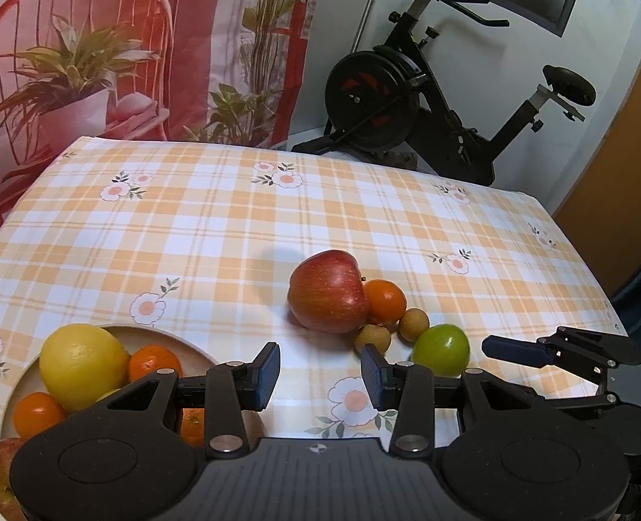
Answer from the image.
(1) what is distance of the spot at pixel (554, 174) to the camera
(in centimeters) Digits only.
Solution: 106.1
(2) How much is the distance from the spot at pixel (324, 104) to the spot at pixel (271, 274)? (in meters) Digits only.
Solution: 1.481
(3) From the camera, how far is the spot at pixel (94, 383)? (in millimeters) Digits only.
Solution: 138
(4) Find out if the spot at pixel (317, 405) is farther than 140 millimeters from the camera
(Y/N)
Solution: Y
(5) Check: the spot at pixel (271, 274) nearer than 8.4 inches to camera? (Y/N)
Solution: N
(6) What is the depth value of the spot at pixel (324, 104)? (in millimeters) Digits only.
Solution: 1503
